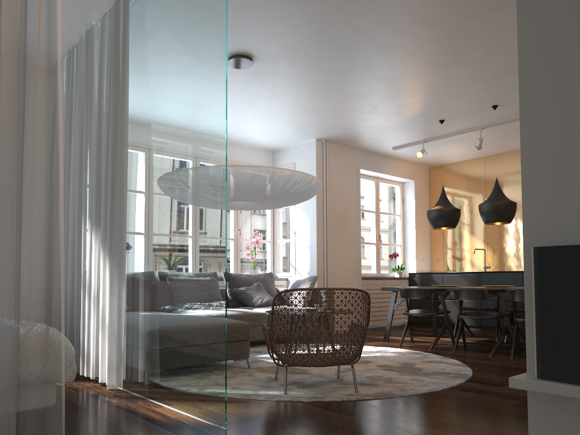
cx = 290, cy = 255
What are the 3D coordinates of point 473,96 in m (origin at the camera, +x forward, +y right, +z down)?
(5.54, 2.03, -1.75)

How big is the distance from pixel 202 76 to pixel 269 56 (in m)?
1.87

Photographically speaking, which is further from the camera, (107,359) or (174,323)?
(107,359)

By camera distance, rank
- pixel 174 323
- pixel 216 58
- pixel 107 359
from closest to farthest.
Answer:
pixel 216 58 → pixel 174 323 → pixel 107 359

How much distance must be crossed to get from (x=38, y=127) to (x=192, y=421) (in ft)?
5.45

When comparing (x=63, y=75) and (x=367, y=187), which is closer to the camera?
(x=63, y=75)

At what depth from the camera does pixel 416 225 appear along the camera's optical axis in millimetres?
8668

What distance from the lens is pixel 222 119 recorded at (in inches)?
106

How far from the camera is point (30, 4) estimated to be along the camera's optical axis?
2.09 m

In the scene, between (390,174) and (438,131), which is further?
(390,174)

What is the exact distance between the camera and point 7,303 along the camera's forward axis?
1.92 meters

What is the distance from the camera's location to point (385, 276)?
27.8 ft

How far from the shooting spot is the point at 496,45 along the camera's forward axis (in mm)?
4335

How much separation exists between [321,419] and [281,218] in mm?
31244

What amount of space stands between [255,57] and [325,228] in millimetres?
3089

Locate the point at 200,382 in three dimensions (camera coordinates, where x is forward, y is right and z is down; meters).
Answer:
(2.77, -0.49, 0.71)

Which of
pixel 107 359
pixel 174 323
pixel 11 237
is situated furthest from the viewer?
pixel 107 359

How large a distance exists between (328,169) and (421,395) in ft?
14.9

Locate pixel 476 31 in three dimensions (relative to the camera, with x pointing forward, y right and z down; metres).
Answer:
(4.09, 1.52, -1.83)

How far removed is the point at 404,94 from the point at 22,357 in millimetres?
4690

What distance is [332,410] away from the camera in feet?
9.64

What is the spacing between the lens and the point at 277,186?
4.01m

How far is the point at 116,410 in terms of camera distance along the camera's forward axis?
297 centimetres
